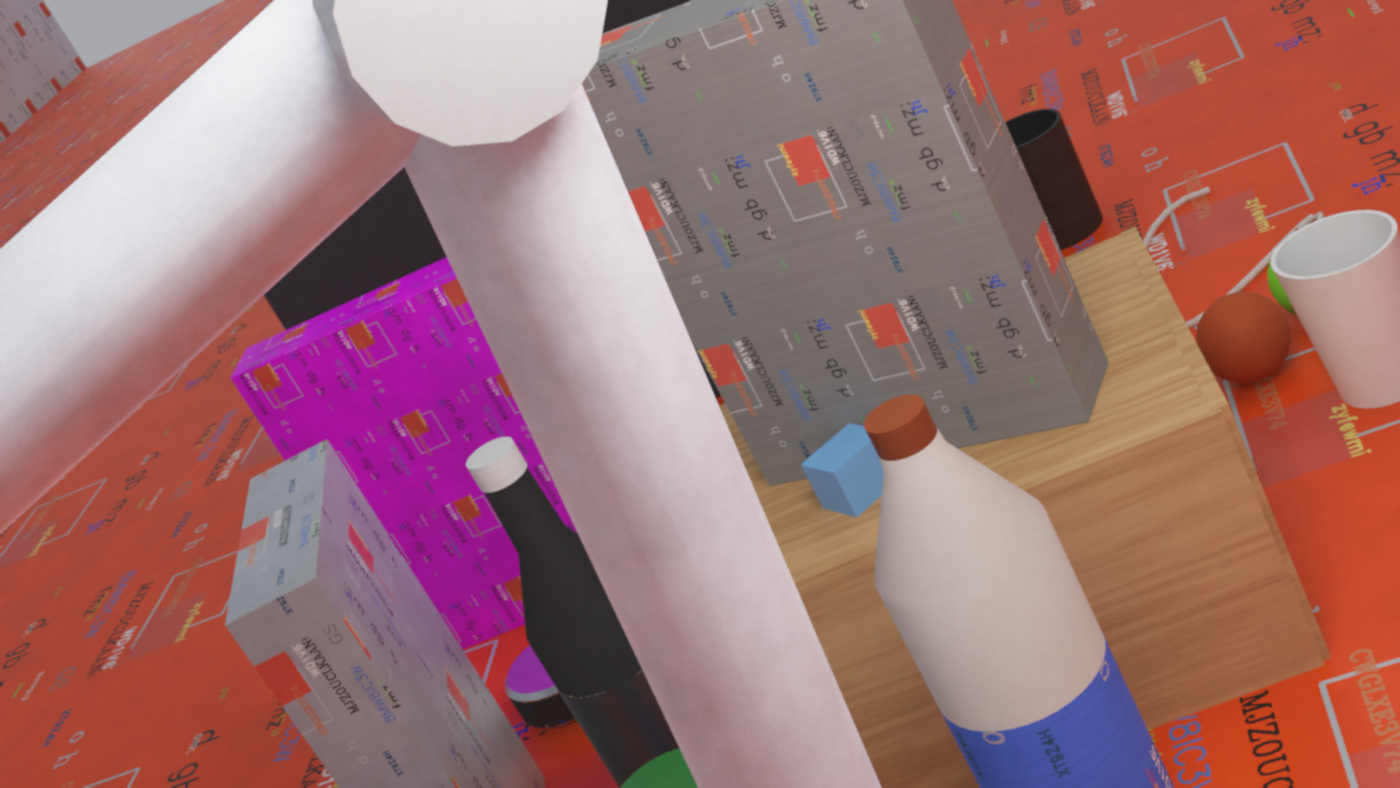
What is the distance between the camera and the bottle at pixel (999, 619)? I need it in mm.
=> 870 mm
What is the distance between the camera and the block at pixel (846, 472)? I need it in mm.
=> 1075 mm
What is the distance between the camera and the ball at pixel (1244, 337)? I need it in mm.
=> 1317 mm
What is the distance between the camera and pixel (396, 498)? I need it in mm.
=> 1497 mm
